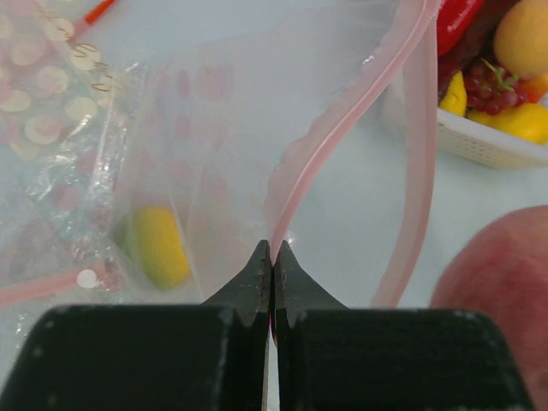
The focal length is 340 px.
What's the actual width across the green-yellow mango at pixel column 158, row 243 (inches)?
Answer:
about 1.9 in
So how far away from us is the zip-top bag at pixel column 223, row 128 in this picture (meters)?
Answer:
about 0.380 m
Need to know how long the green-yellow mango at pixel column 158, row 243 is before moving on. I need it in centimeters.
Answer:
about 8.5 cm
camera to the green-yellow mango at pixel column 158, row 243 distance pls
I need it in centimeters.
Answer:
about 32.5 cm
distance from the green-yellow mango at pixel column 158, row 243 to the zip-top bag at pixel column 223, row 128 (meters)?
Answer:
about 0.145 m
